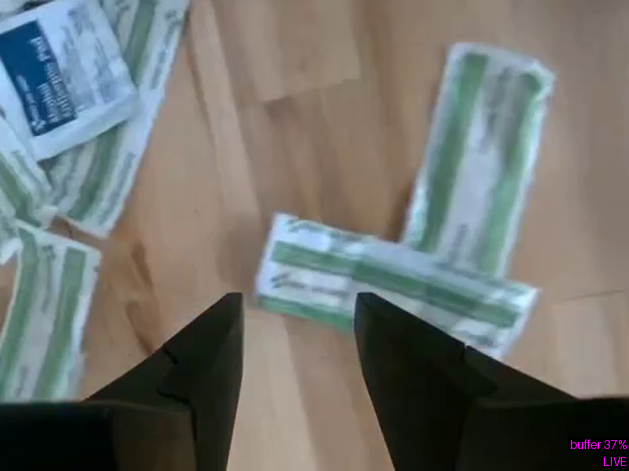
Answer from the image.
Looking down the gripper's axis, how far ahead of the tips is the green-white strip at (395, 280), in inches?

1.4 inches.

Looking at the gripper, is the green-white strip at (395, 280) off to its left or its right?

Right.

